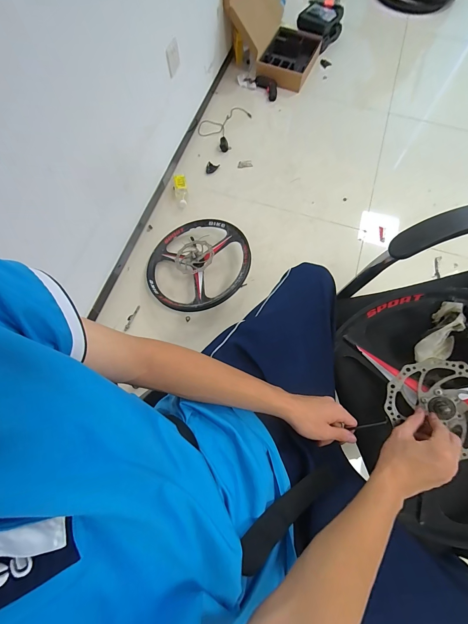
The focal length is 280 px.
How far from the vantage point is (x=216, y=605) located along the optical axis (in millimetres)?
250

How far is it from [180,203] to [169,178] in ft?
0.670

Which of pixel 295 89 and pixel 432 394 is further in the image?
pixel 295 89

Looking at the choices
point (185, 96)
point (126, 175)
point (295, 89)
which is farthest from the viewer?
point (295, 89)

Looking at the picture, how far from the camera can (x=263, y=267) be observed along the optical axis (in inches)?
47.42

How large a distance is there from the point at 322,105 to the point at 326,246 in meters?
0.943

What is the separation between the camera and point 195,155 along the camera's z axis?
1.403 metres

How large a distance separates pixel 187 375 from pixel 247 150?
54.91 inches

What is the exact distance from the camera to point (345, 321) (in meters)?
0.562

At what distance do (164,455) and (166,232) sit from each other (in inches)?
43.00

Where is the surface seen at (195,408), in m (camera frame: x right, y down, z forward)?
(-0.056, 0.146, 0.405)

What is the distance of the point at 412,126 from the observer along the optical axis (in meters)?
1.476

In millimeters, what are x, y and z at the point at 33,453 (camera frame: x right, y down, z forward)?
(-138, 99, 189)

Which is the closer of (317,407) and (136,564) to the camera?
(136,564)

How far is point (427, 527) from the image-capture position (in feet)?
1.408

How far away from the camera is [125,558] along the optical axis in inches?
8.46

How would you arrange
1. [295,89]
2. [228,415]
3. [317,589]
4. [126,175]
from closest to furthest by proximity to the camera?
[317,589], [228,415], [126,175], [295,89]

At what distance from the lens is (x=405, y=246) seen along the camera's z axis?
18.80 inches

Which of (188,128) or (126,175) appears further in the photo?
(188,128)

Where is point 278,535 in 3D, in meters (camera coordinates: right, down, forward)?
(0.053, 0.260, 0.306)

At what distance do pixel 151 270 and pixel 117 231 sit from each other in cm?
18.6

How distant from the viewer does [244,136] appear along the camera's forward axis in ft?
4.920

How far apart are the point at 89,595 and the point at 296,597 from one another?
0.190 meters
